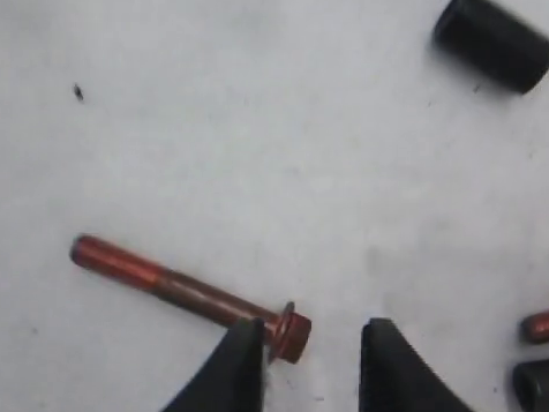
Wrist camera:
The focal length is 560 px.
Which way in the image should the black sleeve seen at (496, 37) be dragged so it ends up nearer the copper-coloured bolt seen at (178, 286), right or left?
left
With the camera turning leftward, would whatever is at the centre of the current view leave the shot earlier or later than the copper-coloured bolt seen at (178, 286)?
earlier
